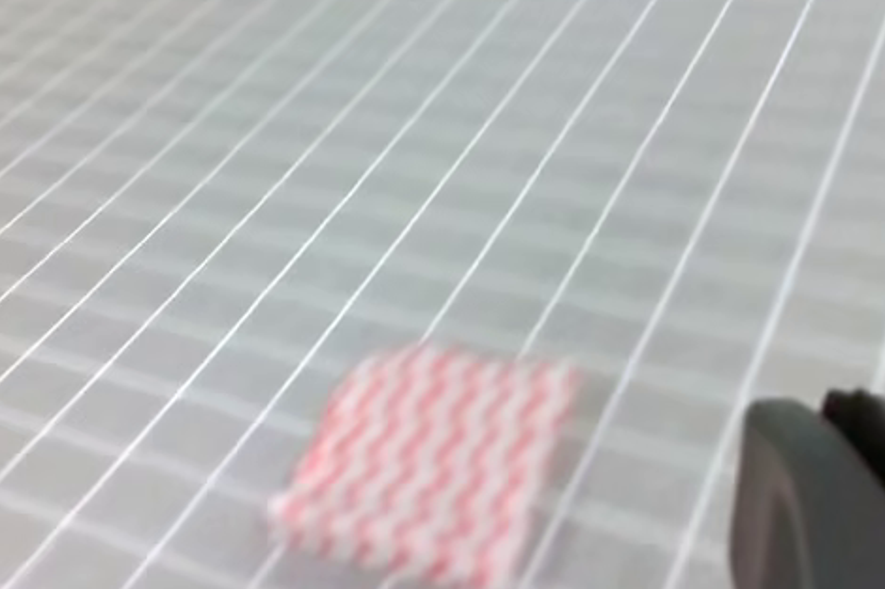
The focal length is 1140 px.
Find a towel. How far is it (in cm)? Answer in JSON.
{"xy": [430, 467], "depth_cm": 47.6}
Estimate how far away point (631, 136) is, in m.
0.657
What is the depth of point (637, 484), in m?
0.452
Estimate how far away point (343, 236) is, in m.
0.622
